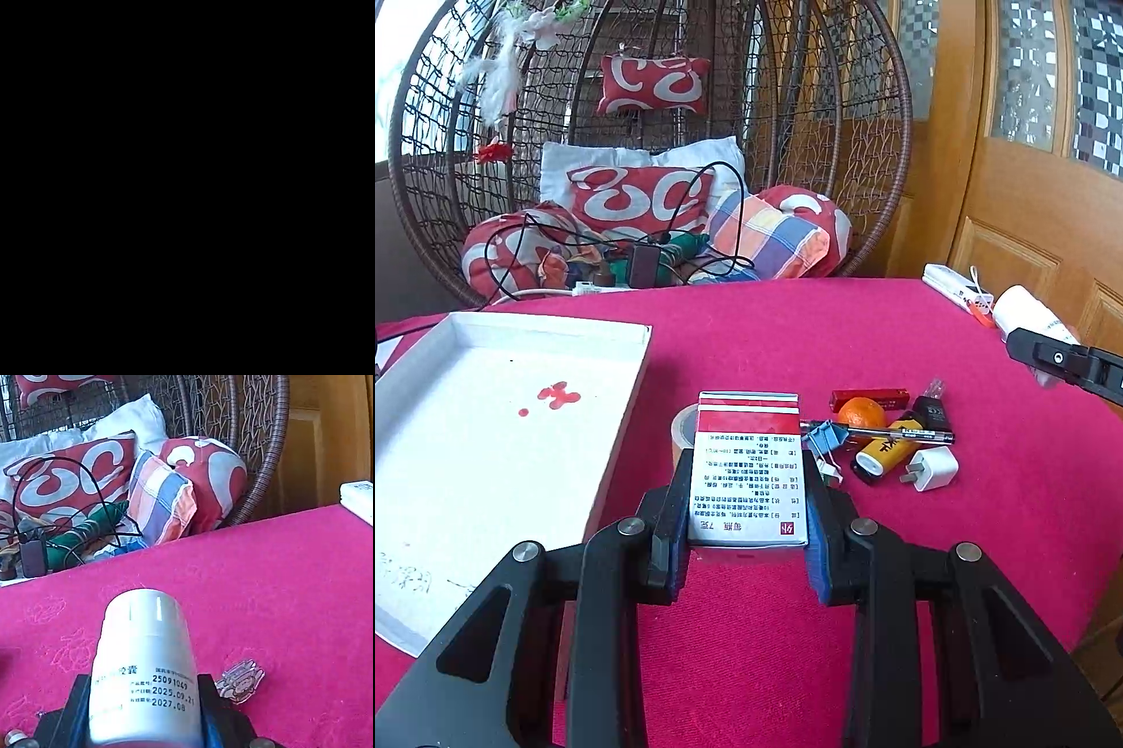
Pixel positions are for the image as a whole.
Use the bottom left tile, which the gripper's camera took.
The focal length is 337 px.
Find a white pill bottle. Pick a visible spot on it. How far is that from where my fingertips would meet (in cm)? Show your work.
Where the fingertips would meet: pixel (146, 687), depth ≈ 12.9 cm
White pill bottle: pixel (143, 673), depth ≈ 9.7 cm
Forward = object depth - fingertip depth = 9.7 - 12.9 = -3.2 cm
Right of the fingertips ≈ -0.1 cm
Down from the fingertips ≈ -1.4 cm
Total distance = sqrt(forward^2 + right^2 + down^2) = sqrt((-3.2)^2 + (-0.1)^2 + (-1.4)^2) = 3.5 cm
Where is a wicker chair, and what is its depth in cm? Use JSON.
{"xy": [59, 417], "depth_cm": 98.6}
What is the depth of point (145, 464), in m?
0.689
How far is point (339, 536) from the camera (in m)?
0.425
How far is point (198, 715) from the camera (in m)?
0.095
